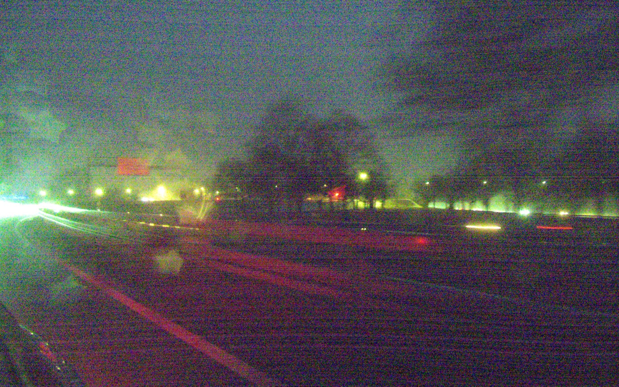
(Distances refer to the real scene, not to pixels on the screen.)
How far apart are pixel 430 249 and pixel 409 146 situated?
4.21m

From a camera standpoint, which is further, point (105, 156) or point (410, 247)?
point (105, 156)

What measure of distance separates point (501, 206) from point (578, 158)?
32.9 metres

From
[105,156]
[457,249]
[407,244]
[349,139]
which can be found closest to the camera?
[457,249]

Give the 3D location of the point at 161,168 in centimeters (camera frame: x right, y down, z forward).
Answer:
(-2093, -339, 4707)

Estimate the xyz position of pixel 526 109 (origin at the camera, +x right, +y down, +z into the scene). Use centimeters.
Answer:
(487, -177, 706)

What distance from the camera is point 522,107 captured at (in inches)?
279

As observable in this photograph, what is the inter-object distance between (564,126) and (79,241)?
15.0 meters

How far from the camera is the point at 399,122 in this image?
8.64m

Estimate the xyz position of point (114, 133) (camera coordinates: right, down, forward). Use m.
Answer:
(-26.12, -7.78, 44.15)

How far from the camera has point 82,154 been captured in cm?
4276

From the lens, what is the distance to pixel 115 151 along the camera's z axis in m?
44.3

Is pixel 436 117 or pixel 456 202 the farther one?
pixel 456 202

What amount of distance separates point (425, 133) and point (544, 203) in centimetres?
292

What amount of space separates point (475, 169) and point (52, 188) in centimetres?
7566

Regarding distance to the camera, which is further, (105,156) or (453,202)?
(453,202)

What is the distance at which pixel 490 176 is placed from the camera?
50064mm

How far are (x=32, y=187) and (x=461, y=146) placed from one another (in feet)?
221

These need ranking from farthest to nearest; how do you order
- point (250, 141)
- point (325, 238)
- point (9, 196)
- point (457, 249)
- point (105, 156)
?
point (9, 196) > point (105, 156) > point (250, 141) > point (325, 238) > point (457, 249)

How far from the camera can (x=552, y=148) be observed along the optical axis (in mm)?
6735

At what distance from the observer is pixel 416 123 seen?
30.0 ft

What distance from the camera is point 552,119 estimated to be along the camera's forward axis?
6572 mm

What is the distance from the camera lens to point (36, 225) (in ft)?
63.1
